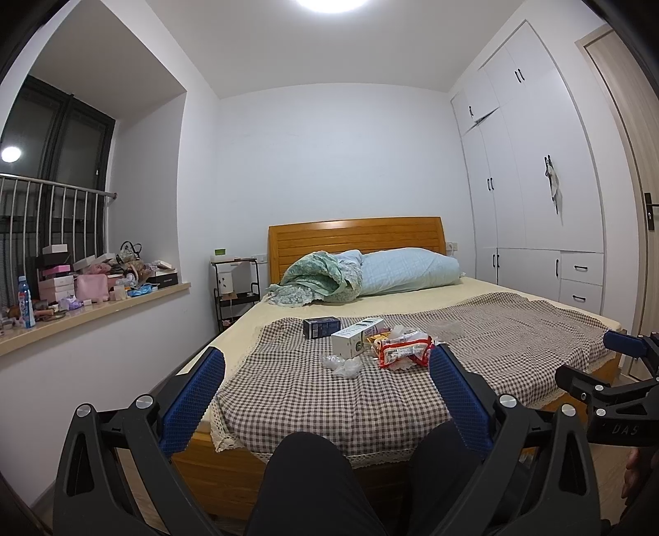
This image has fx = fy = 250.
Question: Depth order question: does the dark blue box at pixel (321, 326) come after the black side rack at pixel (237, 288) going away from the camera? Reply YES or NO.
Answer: NO.

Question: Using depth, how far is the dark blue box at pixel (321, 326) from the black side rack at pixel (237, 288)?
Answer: Approx. 1.51 m.

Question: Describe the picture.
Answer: A bedroom seen past gripper fingers, with a few items on a checkered cover on a wooden bed, white wardrobes on the right and a cluttered windowsill on the left.

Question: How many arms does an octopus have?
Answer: An octopus has eight arms.

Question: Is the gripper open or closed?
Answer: The gripper is open, with its blue-padded fingers spread wide apart.

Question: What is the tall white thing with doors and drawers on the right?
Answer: A built-in wardrobe

